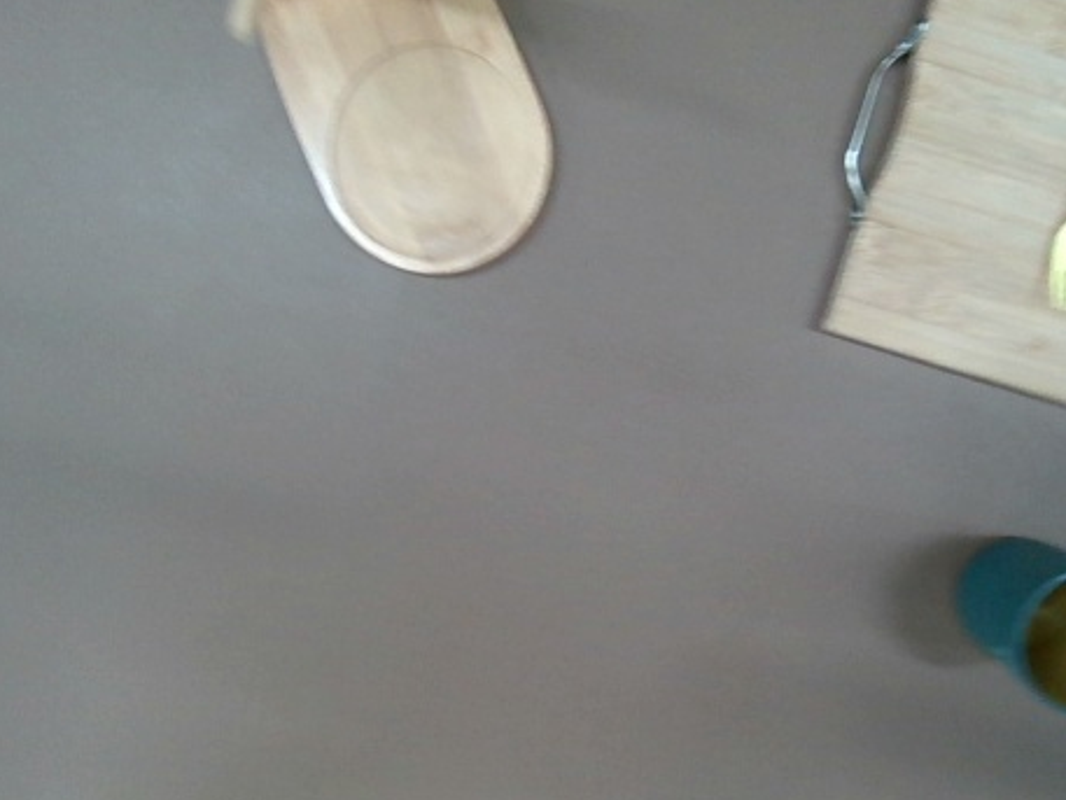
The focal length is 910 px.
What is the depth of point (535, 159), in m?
0.53
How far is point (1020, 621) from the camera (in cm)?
47.7
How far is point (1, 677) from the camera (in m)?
0.60
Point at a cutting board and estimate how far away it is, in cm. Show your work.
Position in the image: (404, 82)
Edge pixels: (299, 143), (512, 37)
Span in the image = sqrt((512 - 299)^2 + (143 - 37)^2) = 238 px
Actual span: about 13.9 cm
Depth = focal length * actual span / span in the image = 910 * 13.9 / 238 = 53.1 cm
